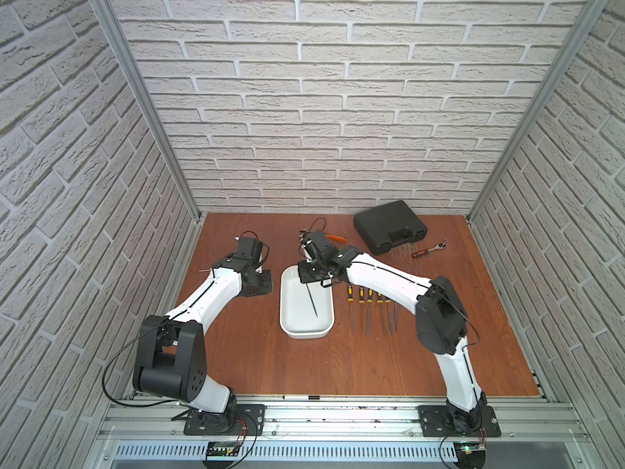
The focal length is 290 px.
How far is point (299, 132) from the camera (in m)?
0.98
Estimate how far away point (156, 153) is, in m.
0.98
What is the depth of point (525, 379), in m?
0.83
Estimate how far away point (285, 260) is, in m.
1.09
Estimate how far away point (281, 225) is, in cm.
121.1
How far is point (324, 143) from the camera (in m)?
1.02
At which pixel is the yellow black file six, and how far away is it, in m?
(361, 296), 0.983 m
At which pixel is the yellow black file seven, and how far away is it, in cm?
(350, 290), 99.3 cm
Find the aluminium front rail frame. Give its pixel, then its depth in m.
(307, 430), 0.763 m
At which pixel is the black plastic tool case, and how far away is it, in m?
(383, 228), 1.127 m
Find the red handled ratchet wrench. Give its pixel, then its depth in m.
(421, 253), 1.098 m
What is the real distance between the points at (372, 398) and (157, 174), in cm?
98.1
